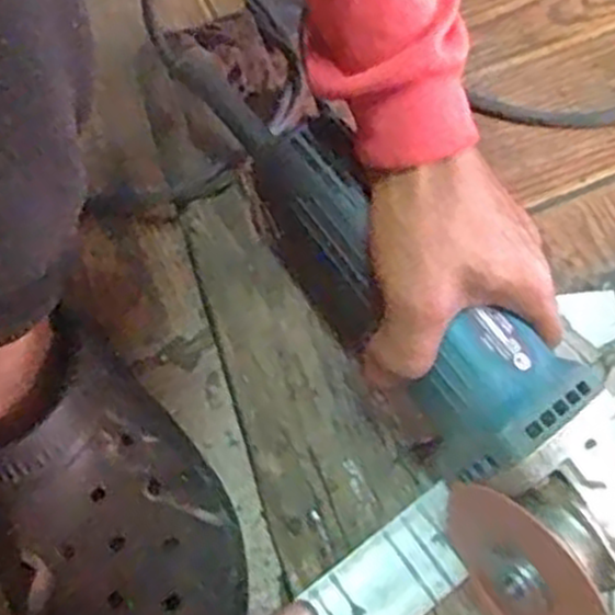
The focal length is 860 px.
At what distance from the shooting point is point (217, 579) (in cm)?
41.2

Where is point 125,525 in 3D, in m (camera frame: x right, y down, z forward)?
(-0.083, 0.098, 0.403)

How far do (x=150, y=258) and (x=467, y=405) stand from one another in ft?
0.728

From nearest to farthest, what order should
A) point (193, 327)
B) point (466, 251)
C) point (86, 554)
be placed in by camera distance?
point (466, 251)
point (86, 554)
point (193, 327)

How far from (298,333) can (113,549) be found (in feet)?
0.450

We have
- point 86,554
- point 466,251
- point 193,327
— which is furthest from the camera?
point 193,327

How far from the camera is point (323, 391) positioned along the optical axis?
17.44 inches

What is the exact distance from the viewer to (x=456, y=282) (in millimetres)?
358

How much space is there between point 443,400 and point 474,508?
0.149ft

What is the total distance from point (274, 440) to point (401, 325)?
11.1 centimetres

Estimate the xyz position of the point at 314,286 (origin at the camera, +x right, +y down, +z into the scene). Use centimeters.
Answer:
(0.3, -1.2, 46.3)

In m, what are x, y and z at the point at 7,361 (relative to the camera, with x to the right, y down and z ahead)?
(-0.129, 0.022, 0.371)

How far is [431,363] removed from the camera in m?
0.377

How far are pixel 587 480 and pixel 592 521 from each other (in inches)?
0.62

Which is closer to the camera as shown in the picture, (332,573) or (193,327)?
(332,573)

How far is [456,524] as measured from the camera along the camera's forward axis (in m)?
0.389

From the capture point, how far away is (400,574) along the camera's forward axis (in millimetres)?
408

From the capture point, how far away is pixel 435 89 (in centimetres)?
33.9

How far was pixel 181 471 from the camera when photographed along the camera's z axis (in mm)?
425

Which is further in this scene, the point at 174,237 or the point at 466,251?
the point at 174,237

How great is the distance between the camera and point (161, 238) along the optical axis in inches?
20.24

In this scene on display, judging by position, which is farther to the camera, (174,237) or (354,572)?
(174,237)

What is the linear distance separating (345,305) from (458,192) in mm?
118
